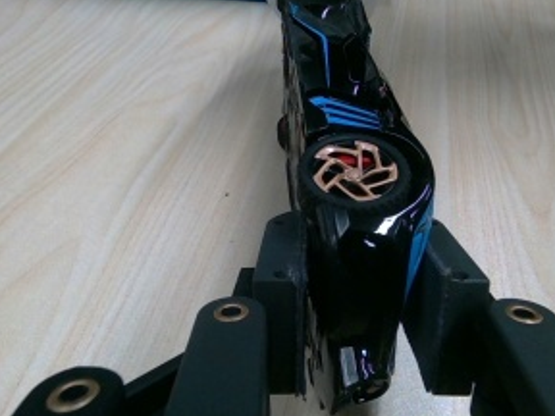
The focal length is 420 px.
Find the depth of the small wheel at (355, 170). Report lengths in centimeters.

Approx. 6.9 cm

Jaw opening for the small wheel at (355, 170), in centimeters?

Approx. 1.8 cm

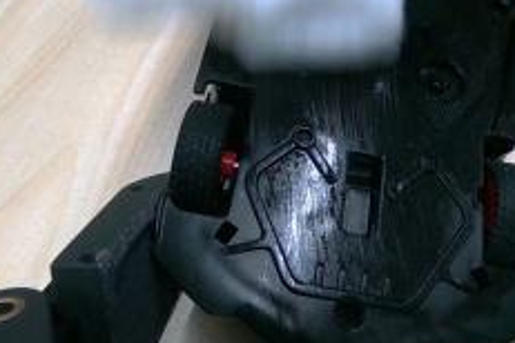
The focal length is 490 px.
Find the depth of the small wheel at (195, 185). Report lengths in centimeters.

Approx. 7.8 cm

